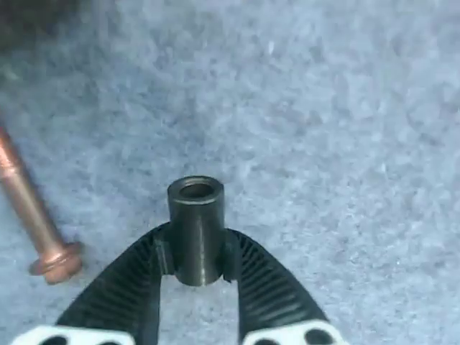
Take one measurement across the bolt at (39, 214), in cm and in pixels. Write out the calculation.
Actual size ≈ 5.2 cm
Endpoints: (16, 148), (63, 280)
Size in pixels = √((63 − 16)² + (280 − 148)²) = 140 px
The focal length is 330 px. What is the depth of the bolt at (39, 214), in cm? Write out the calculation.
Distance = focal length × actual size / size in pixels = 330 × 5.2 / 140 = 12.3 cm
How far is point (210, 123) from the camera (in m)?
0.118
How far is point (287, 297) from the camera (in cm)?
8.6
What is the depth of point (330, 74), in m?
0.113
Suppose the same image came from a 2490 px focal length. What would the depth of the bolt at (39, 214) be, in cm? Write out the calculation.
Distance = focal length × actual size / size in pixels = 2490 × 5.2 / 140 = 92.5 cm
